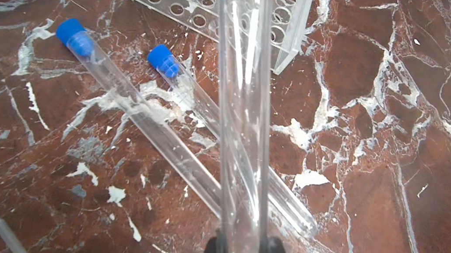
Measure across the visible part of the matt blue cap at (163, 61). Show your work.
Physical size ≈ 2.3 cm
Edge pixels: (153, 48), (175, 76)
Apparent size = √((175 − 153)² + (76 − 48)²) = 36 px
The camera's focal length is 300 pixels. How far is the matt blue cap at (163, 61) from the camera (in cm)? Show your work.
Distance from the camera = focal length × physical size / apparent size = 300 × 2.3 / 36 = 19.2 cm
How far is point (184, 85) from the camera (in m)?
0.215
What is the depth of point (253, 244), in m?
0.083
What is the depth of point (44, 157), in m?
0.172
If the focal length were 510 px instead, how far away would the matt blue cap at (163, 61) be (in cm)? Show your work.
Distance from the camera = focal length × physical size / apparent size = 510 × 2.3 / 36 = 32.6 cm
